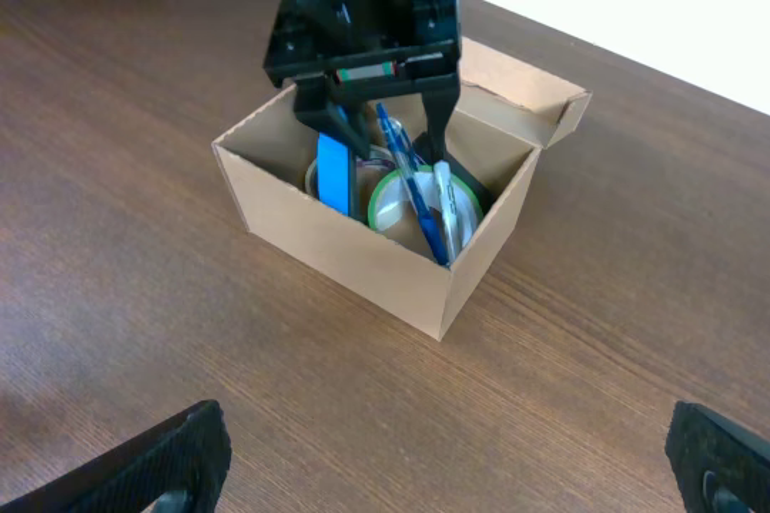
Prompt: How much lateral travel brings the tool tip in line with the blue pen at x=425, y=220? Give it in inches.
Response: 0.8 to the left

Prompt: Tell me whether the jaws would still fall short of the blue pen at x=425, y=220 once pushed 6 in along their axis. (Y/N)
Response: Y

Prompt: How far is the tan cardboard box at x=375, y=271 from where the fingertips are? Give it in inches. Digits only.
Response: 9.5

